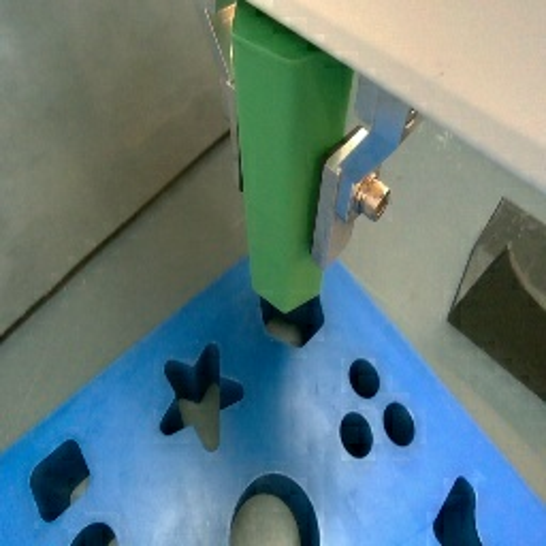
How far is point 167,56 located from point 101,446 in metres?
0.25

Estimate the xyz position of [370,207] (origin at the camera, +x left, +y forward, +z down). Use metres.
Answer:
(-0.035, 0.111, -0.017)

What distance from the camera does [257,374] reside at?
0.19 metres

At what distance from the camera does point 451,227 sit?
332 mm

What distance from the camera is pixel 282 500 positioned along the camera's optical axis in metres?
0.21

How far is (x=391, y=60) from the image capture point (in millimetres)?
70

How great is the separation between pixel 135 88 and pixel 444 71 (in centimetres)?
27.5

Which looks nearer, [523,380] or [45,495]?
[45,495]

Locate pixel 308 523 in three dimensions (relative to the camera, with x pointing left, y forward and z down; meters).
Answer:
(-0.022, 0.179, 0.101)

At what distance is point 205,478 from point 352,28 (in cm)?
15.7

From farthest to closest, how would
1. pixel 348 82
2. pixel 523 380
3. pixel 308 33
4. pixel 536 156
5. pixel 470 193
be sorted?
1. pixel 470 193
2. pixel 523 380
3. pixel 348 82
4. pixel 308 33
5. pixel 536 156

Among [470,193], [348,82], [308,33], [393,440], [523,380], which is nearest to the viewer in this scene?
[308,33]

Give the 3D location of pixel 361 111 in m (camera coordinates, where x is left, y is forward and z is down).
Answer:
(-0.028, 0.096, -0.036)

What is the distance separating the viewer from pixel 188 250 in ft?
0.93

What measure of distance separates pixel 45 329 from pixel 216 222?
0.478 ft

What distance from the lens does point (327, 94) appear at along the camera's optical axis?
104 mm

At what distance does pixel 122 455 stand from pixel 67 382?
3.50 inches

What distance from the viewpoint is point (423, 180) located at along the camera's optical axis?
35.8cm

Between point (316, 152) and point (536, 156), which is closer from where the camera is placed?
point (536, 156)

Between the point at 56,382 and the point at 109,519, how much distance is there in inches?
4.13

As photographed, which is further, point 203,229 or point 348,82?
point 203,229

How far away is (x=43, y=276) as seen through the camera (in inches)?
9.61

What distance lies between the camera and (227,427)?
177mm
